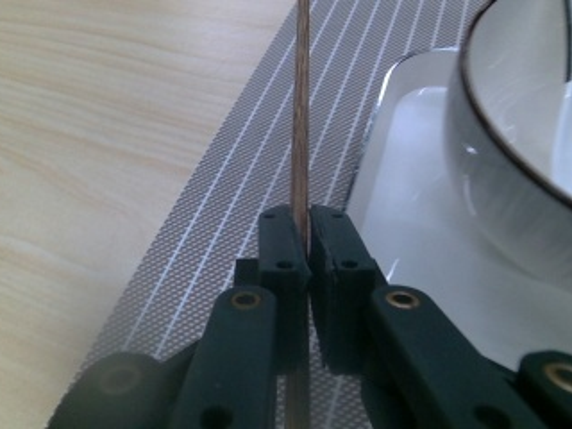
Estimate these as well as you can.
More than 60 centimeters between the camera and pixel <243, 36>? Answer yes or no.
No
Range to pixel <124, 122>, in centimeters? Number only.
20.0
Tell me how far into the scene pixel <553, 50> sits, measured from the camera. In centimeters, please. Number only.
13.3
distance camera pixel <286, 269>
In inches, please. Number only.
3.1
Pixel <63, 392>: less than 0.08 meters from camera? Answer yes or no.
No
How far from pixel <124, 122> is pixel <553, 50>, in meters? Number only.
0.186
